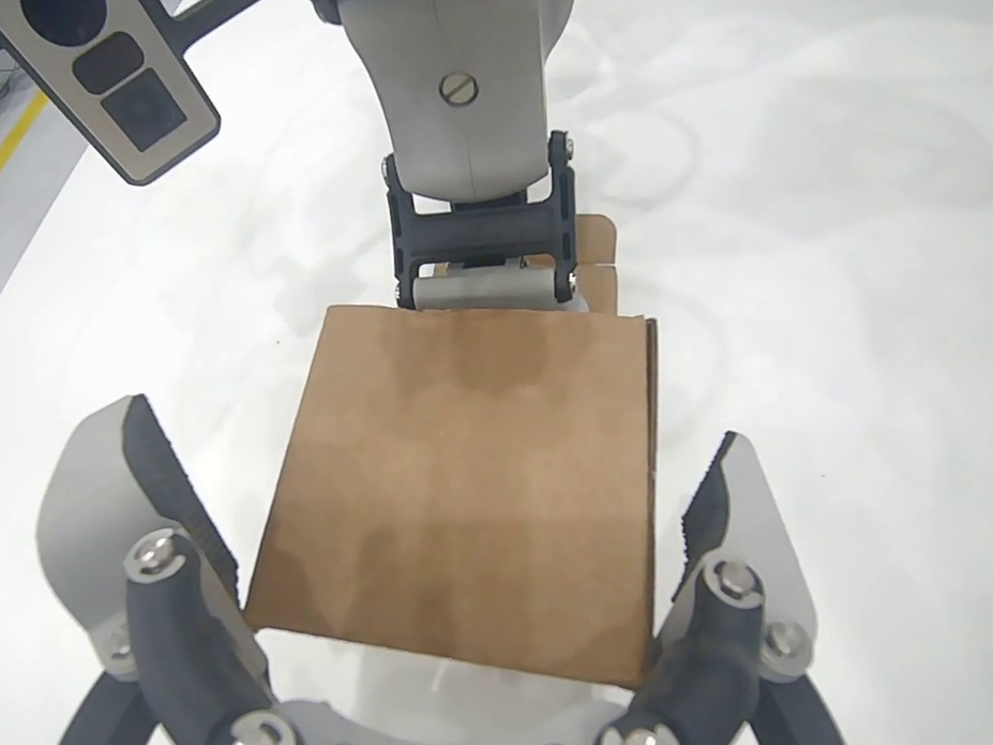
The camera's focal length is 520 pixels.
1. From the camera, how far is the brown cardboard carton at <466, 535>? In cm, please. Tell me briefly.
The z-distance from the camera to the brown cardboard carton at <466, 535> is 10.1 cm.
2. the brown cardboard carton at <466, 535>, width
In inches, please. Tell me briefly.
The brown cardboard carton at <466, 535> measures 3.1 in across.
